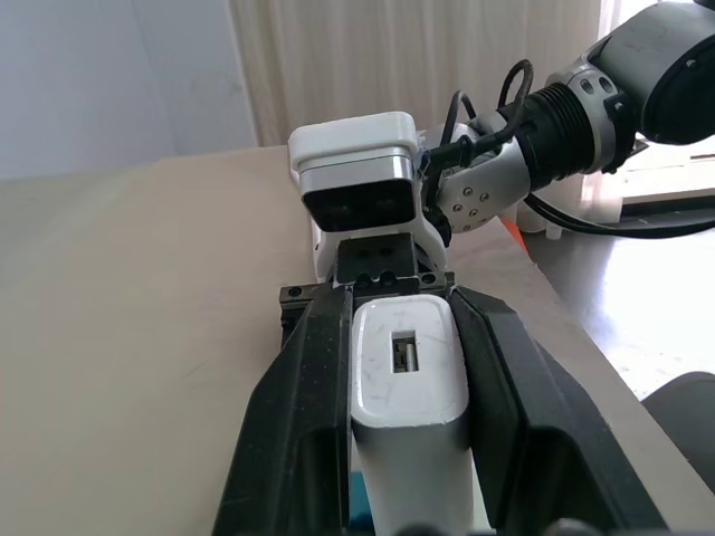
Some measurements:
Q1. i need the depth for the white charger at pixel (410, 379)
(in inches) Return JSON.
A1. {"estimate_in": 3}

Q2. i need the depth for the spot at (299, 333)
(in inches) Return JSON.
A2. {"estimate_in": 3}

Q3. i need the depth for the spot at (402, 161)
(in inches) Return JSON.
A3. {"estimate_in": 6}

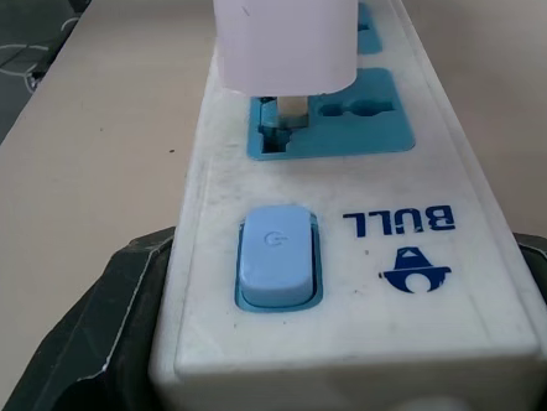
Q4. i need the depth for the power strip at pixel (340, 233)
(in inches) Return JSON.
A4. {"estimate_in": 3}

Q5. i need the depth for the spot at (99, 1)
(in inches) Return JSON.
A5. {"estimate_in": 11}

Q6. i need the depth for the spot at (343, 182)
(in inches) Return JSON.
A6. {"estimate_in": 3}

